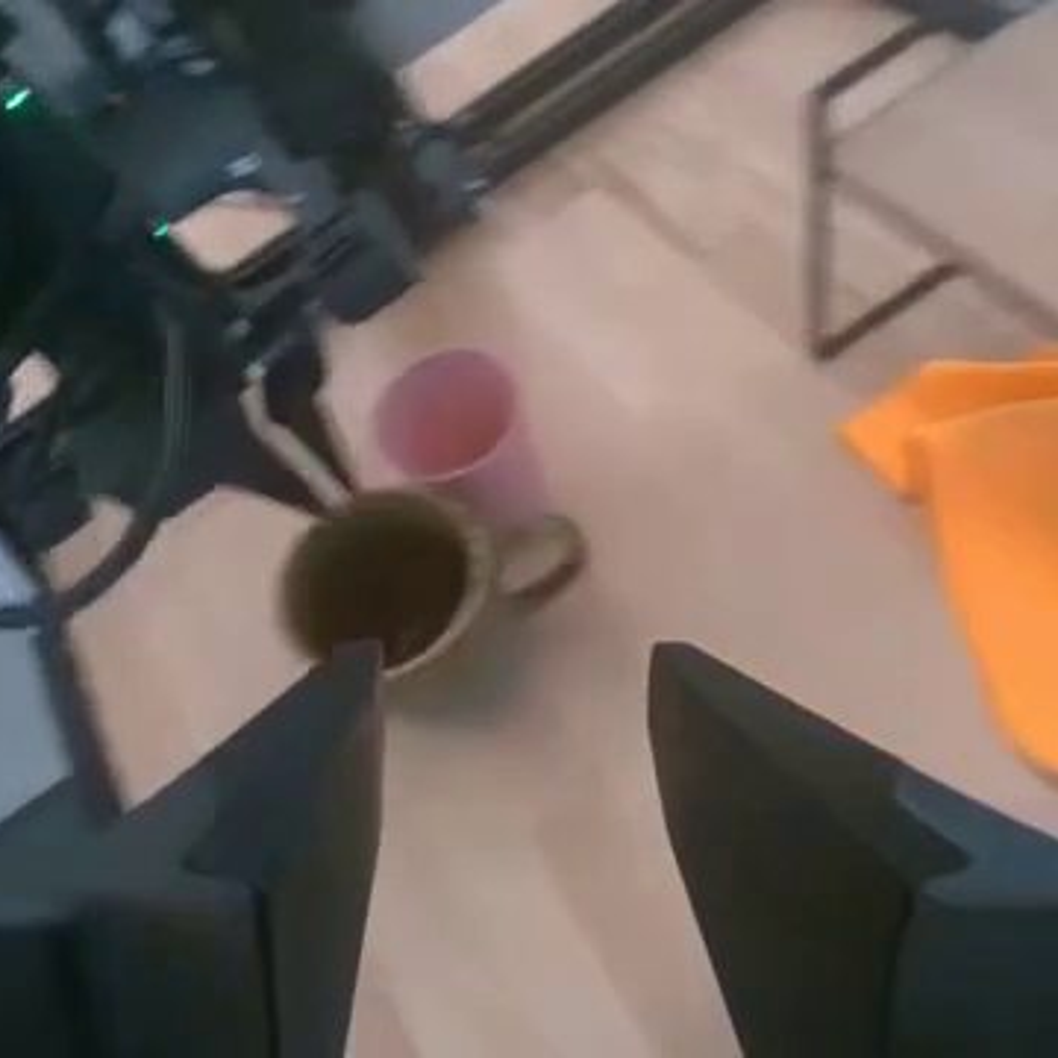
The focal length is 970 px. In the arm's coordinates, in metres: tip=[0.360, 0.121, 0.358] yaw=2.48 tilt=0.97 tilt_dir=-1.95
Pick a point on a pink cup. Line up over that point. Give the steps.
Pink cup: at (454, 430)
Going straight down, the gripper lands at: (807, 1005)
Gap right in the image ≈ -0.126 m
Gap up in the image ≈ 0.278 m
Image right, in the arm's axes = (cos(yaw), sin(yaw)) = (cos(2.48), sin(2.48)) = (-0.789, 0.614)
Image up, in the arm's axes = (-sin(yaw), cos(yaw)) = (-0.614, -0.789)
Move = gap right * image right + gap up * image up = -0.126 * (-0.789, 0.614) + 0.278 * (-0.614, -0.789) = (-0.071, -0.297) m
Goal = tip + move = (0.360, 0.121) + (-0.071, -0.297) = (0.289, -0.176) m
Distance to move = sqrt((-0.071)^2 + (-0.297)^2) = 0.305 m
Lined up before the move (within 0.02 m)? 0.305 >= 0.02, so no
